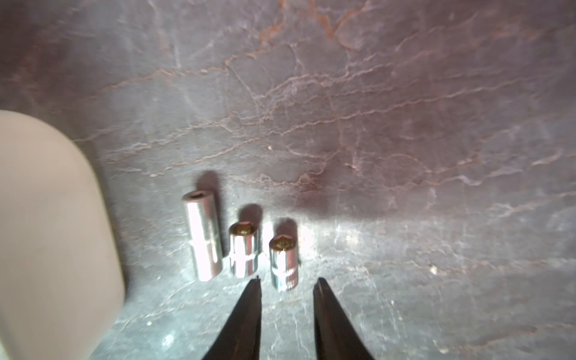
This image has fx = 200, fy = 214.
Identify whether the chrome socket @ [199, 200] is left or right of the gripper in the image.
left
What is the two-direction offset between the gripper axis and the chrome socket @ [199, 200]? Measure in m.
0.046m left, 0.030m up
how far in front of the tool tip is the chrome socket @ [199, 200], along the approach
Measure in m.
approx. 0.028m
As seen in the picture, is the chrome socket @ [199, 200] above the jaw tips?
yes
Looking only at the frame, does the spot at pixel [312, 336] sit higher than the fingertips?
no
